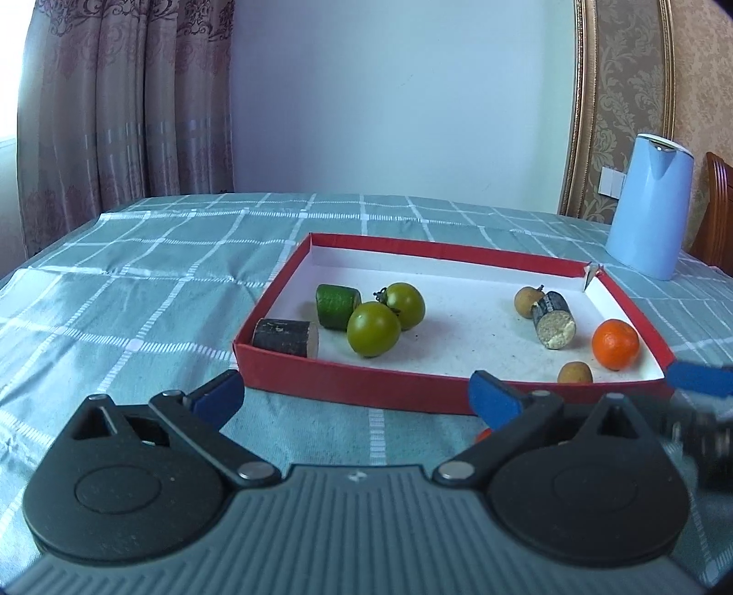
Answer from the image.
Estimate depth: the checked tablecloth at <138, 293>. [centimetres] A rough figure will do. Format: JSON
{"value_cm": 28}
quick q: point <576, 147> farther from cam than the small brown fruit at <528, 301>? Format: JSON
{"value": true}
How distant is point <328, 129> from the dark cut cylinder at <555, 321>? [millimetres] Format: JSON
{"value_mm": 1080}
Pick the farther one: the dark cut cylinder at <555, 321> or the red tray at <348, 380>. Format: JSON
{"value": "dark cut cylinder"}
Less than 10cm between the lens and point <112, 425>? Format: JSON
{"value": true}
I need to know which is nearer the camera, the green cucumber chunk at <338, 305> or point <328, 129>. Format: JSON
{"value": "green cucumber chunk at <338, 305>"}
